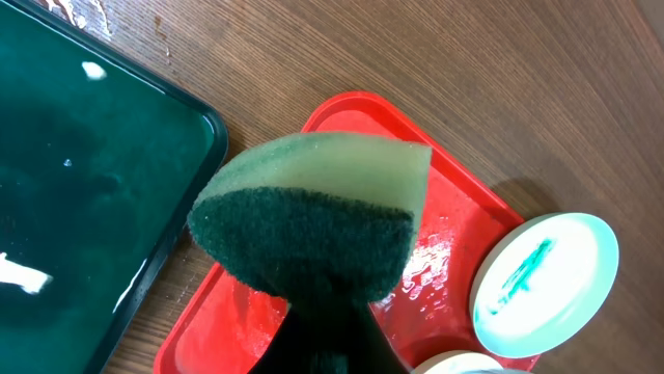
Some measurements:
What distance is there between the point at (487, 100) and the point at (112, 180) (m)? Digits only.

0.322

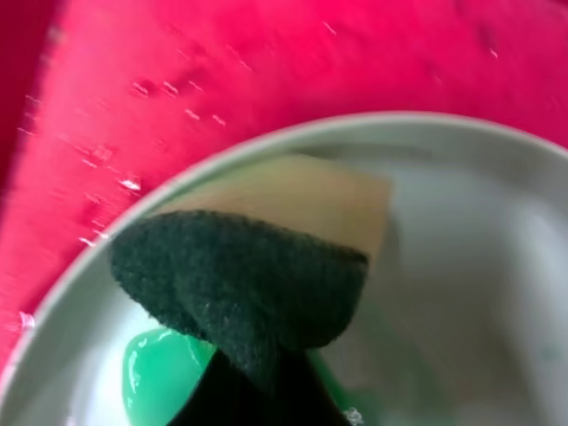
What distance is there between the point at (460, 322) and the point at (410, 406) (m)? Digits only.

0.028

